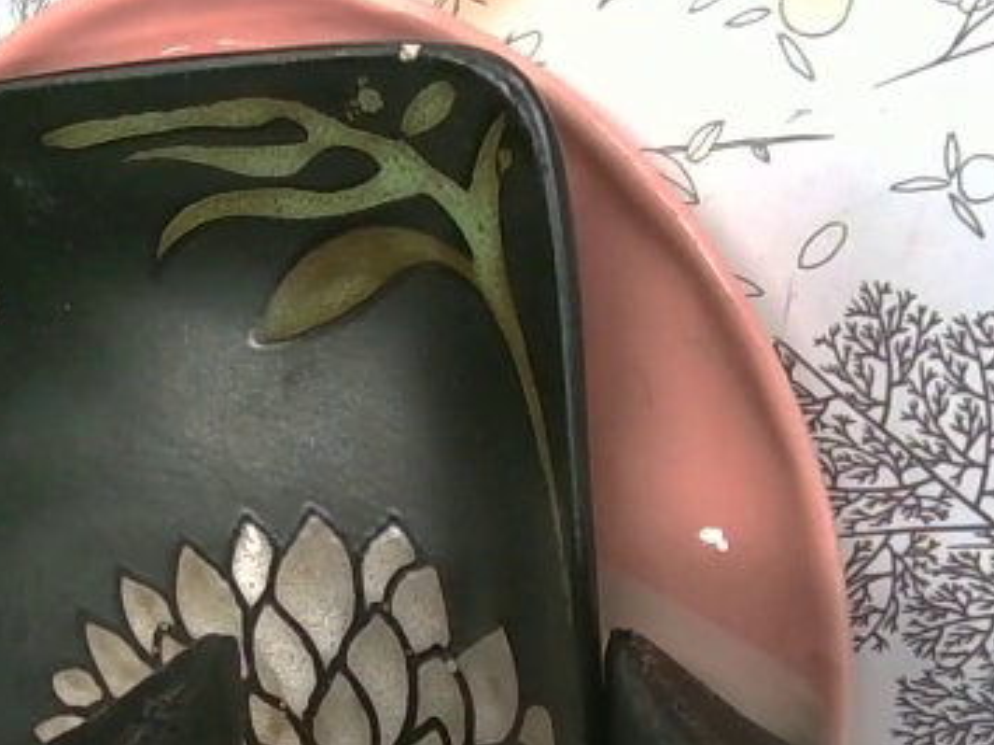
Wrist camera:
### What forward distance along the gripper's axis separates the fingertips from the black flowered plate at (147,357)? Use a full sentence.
The approach depth from the fingertips to the black flowered plate at (147,357) is about 0.052 meters.

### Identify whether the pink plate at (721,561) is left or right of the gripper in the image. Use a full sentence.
To center on the pink plate at (721,561), the arm must translate right.

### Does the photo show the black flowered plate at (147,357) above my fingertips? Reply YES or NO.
YES.

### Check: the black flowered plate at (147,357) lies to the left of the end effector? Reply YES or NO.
YES

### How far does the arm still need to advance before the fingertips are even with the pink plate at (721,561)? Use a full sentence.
The pink plate at (721,561) lies ahead of the gripper tips, along the gripper axis, by 0.012 meters.

